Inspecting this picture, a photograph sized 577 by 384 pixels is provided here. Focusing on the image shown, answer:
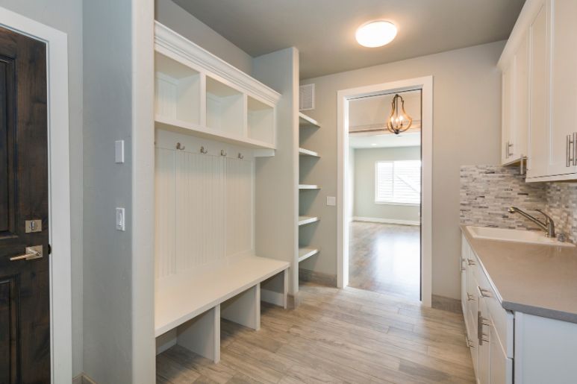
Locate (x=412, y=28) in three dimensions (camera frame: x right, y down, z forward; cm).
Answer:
(109, -143, 241)

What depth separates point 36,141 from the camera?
4.83ft

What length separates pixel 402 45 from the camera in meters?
2.69

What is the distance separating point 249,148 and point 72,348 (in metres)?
2.05

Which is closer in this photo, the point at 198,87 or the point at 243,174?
the point at 198,87

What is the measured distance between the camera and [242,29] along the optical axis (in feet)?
8.16

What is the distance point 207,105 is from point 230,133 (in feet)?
1.18

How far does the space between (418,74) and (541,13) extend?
141cm

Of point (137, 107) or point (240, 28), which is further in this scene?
point (240, 28)

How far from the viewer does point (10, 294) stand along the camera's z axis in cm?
139

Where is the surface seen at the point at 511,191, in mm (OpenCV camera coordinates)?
(2079, -7, 2562)

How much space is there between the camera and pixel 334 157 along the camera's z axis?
11.2ft

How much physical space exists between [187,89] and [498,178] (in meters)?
2.88

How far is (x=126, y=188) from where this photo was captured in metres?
1.43

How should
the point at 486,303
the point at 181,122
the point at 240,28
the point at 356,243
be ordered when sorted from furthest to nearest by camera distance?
the point at 356,243 → the point at 240,28 → the point at 181,122 → the point at 486,303

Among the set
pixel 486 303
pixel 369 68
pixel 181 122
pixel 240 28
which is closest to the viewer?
pixel 486 303

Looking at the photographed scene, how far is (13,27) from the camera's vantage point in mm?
1363

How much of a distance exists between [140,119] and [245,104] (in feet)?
3.74

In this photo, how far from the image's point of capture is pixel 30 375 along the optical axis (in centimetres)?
146

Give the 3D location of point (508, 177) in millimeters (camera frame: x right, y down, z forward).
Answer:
(2065, -140, 2580)

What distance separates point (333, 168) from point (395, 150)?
6.34 m

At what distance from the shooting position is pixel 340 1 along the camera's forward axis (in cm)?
208

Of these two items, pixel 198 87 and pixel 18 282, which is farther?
pixel 198 87
